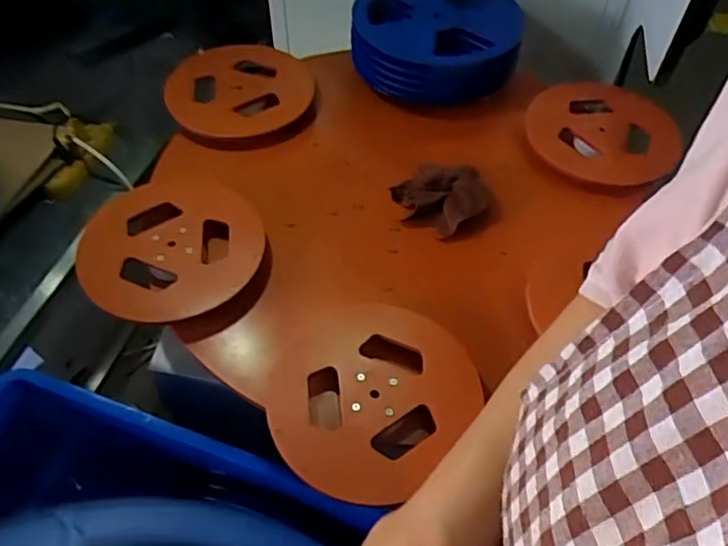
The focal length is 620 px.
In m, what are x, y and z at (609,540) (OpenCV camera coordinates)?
(0.073, 0.080, 0.186)

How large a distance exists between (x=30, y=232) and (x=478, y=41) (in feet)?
2.64

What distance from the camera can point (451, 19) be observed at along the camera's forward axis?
3.514 ft

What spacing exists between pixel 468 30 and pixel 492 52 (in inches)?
2.62

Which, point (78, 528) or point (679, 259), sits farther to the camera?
point (78, 528)

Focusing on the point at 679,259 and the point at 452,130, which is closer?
the point at 679,259

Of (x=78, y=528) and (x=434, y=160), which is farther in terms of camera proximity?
(x=434, y=160)

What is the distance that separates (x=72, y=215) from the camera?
1019 mm

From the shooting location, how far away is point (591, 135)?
1.07 m

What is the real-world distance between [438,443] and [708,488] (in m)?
0.60

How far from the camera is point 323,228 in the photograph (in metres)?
0.98

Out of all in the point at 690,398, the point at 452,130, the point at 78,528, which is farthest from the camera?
the point at 452,130

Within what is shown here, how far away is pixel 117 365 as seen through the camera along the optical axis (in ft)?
4.24

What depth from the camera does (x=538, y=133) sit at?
1061 millimetres

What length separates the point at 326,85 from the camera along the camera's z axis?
3.653 ft

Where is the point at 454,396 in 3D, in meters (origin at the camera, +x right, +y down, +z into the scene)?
(0.111, 0.152, 0.767)

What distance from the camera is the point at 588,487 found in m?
0.20

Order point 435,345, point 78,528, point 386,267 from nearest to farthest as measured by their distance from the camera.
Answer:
point 78,528 < point 435,345 < point 386,267

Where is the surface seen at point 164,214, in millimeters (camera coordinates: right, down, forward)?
(-296, -86, 927)

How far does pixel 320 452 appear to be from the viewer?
0.74m

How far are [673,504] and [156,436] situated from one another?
77.6cm

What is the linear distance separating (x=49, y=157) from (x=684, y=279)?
1032 millimetres

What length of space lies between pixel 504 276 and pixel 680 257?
0.76m
